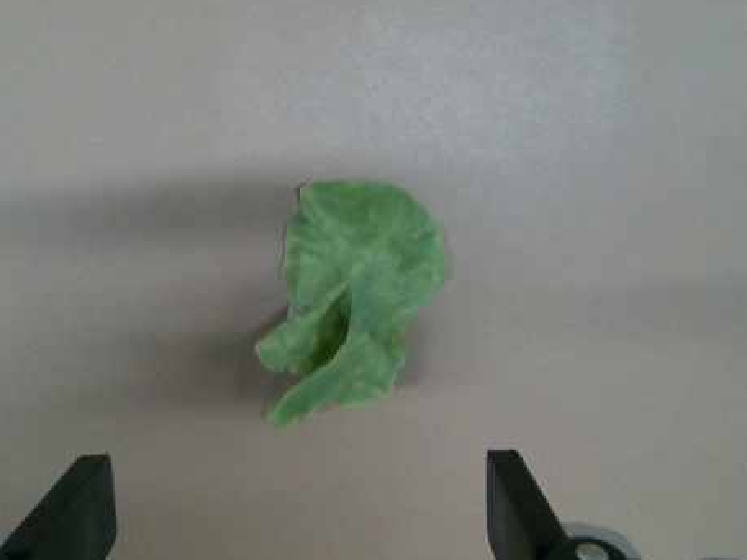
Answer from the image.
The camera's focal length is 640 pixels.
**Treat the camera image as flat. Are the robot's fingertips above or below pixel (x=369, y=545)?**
above

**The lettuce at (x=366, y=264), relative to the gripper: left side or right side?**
right

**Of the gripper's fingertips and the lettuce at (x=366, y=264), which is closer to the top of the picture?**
the lettuce at (x=366, y=264)

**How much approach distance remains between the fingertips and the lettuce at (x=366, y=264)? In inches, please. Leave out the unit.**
6.0

